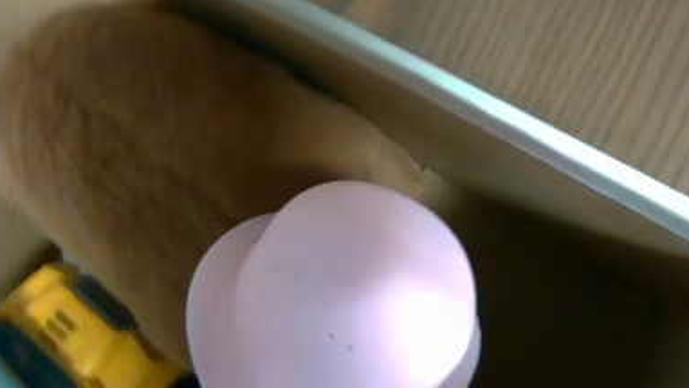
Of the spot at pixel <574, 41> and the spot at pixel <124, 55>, the spot at pixel <124, 55> is higher.
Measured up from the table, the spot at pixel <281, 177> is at 7.2 centimetres.
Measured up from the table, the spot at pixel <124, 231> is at 8.2 centimetres.
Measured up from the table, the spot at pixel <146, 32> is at 7.8 centimetres.
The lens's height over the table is 18.3 centimetres.
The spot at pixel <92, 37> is 8.2 centimetres above the table.
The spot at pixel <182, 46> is 7.6 centimetres above the table.
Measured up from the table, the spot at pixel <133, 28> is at 7.9 centimetres.
